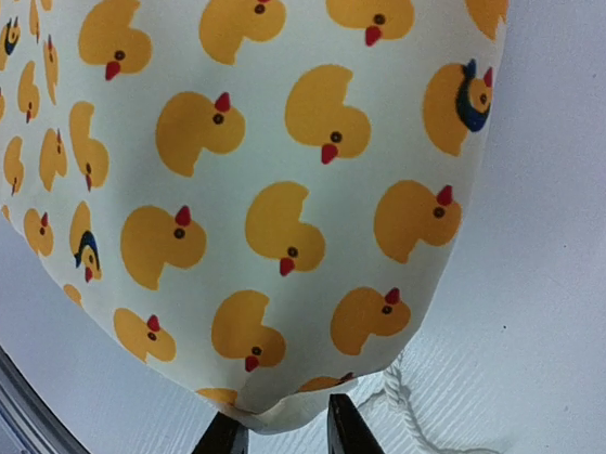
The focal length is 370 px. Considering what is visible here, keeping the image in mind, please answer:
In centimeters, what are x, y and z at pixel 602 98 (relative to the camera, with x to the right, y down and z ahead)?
(15.7, -6.6, 14.3)

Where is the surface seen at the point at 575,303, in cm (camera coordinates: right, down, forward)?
(14.0, 4.0, 15.4)

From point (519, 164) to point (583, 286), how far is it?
0.237ft

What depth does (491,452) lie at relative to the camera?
0.557ft

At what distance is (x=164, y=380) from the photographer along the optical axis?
0.773ft

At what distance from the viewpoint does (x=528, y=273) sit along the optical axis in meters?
0.162

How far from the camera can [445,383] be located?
178mm

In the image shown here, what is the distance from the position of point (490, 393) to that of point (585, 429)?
0.072m

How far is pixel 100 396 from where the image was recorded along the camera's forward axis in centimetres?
26.2

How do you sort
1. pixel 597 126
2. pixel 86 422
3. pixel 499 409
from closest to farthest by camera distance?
pixel 597 126, pixel 499 409, pixel 86 422

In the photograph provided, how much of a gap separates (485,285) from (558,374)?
0.070 metres

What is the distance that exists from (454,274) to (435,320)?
0.083 feet

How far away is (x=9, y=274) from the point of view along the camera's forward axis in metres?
0.298

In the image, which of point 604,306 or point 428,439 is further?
point 428,439

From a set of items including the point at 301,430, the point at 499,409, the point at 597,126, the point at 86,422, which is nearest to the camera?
the point at 597,126

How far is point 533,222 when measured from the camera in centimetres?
16.1

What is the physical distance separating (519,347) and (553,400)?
42 mm

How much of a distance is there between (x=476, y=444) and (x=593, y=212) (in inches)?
5.55

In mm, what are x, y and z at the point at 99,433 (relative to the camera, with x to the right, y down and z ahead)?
(-184, 190, 268)

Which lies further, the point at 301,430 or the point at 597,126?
the point at 301,430

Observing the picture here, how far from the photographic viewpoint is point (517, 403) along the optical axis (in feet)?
0.541

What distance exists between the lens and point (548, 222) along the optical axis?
15.8 centimetres

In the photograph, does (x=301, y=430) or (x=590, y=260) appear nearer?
(x=590, y=260)
